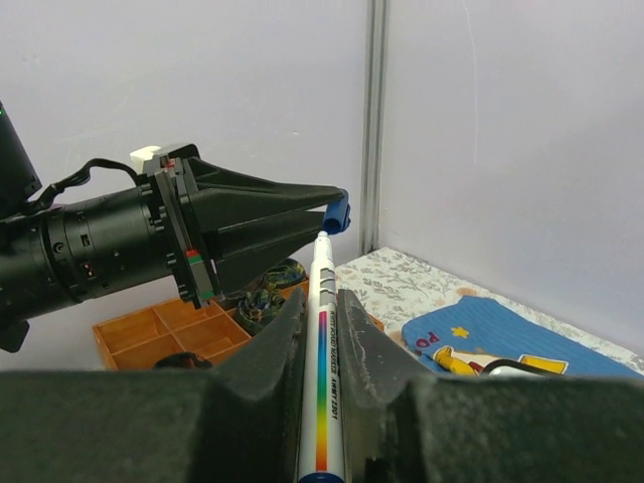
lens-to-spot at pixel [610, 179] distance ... 24.1 inches
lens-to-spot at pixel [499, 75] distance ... 27.0 inches
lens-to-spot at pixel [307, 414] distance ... 3.8 inches
